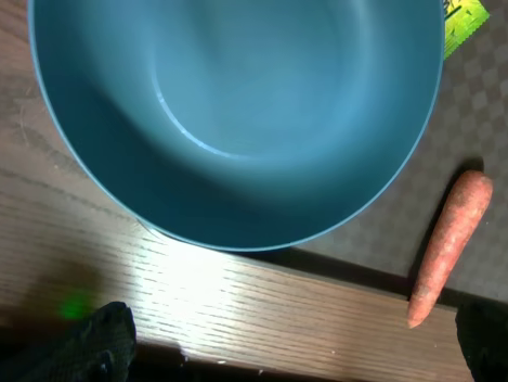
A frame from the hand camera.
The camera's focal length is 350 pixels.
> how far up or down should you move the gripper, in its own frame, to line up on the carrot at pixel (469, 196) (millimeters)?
43mm down
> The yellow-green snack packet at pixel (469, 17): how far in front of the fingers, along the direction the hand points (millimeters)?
~185mm
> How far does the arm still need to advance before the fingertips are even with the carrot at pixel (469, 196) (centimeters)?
~16.3cm
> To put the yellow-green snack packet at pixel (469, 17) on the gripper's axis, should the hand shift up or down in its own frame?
Up
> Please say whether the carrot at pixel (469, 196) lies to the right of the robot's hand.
Yep
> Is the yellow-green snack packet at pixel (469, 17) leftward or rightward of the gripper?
Right
